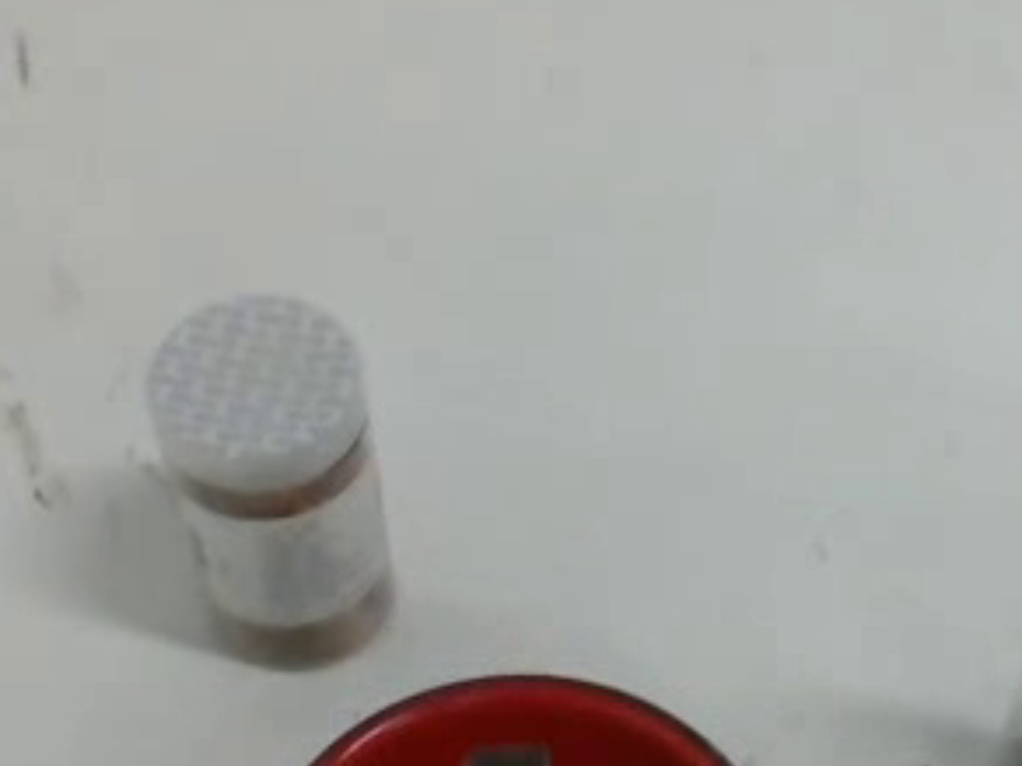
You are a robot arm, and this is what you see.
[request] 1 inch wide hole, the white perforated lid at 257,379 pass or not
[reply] no
